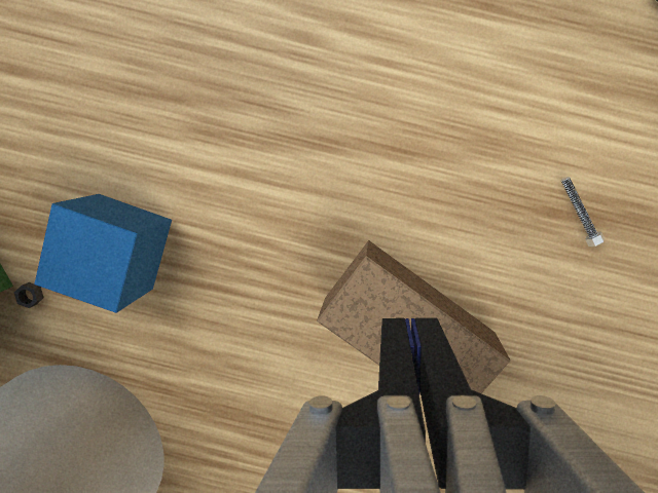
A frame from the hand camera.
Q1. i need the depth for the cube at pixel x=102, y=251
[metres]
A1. 0.204 metres

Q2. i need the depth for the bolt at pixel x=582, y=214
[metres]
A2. 0.209 metres

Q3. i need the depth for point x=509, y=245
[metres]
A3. 0.220 metres

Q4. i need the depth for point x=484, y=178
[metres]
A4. 0.215 metres

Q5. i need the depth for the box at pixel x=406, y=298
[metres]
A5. 0.197 metres

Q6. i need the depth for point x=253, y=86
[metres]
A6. 0.218 metres

